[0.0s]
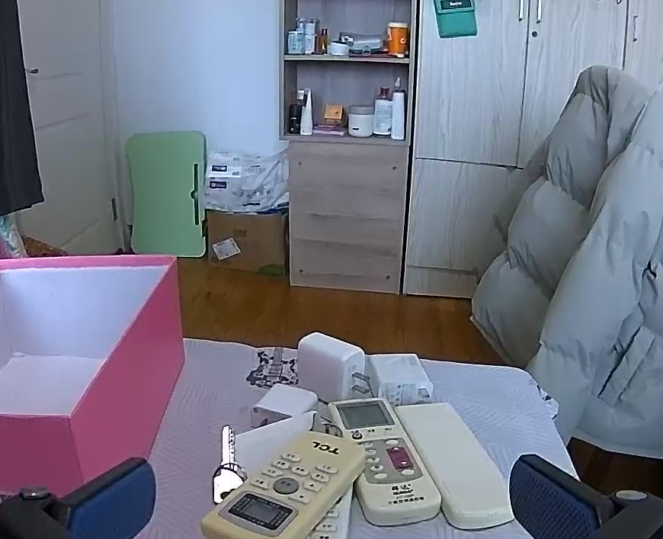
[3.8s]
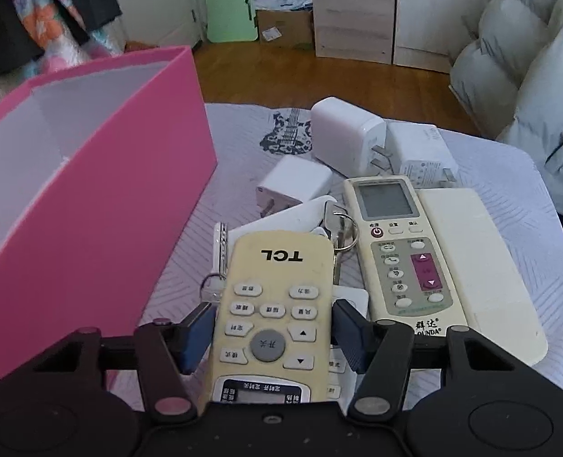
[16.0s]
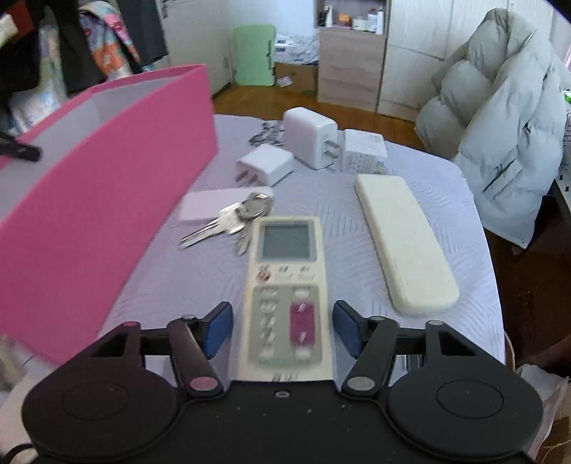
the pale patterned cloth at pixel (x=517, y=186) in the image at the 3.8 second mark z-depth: 24.9 cm
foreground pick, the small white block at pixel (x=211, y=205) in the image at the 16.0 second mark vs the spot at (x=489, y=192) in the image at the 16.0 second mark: the small white block at pixel (x=211, y=205) in the image at the 16.0 second mark
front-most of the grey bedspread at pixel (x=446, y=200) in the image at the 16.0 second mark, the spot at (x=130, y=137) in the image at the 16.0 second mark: the spot at (x=130, y=137) in the image at the 16.0 second mark
